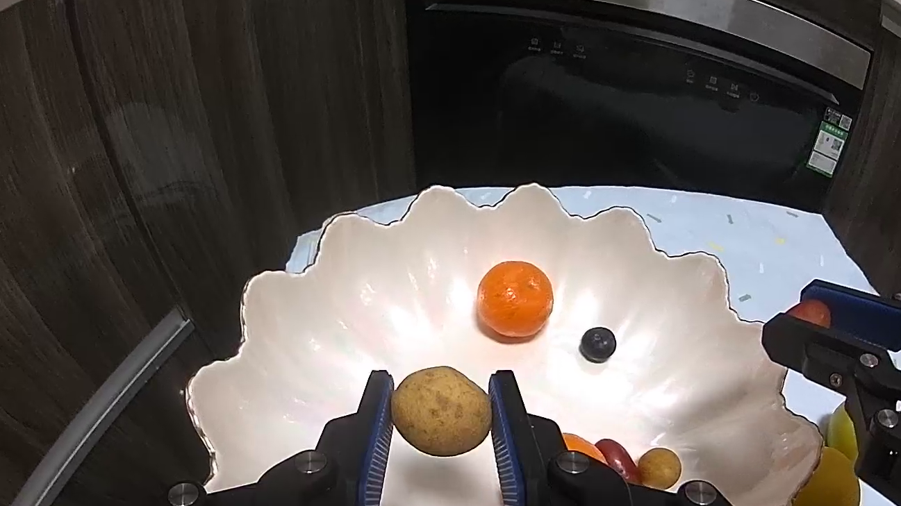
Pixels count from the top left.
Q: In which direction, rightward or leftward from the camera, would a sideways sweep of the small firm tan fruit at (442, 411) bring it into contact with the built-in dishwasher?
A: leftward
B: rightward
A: B: rightward
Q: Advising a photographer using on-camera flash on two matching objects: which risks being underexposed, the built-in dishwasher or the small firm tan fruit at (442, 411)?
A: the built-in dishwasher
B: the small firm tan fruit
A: A: the built-in dishwasher
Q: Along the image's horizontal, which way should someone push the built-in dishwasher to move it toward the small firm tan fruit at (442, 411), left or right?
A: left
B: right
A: A: left
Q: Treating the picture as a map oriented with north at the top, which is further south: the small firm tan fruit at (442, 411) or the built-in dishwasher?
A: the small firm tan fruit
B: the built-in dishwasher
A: A: the small firm tan fruit
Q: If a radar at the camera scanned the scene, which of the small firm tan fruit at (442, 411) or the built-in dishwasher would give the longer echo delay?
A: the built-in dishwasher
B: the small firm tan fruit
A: A: the built-in dishwasher
